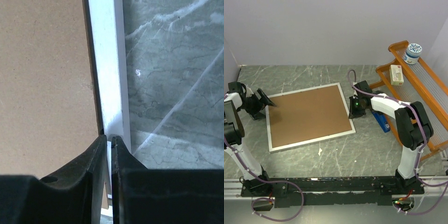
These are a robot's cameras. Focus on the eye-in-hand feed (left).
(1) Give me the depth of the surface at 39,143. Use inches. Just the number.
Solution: 7.5
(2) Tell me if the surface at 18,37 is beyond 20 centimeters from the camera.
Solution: No.
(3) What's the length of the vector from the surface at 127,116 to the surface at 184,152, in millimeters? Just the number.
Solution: 49
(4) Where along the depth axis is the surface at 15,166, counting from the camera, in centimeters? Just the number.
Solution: 21.7
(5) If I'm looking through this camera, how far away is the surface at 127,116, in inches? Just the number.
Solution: 6.2
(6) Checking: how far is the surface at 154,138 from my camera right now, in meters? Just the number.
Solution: 0.159
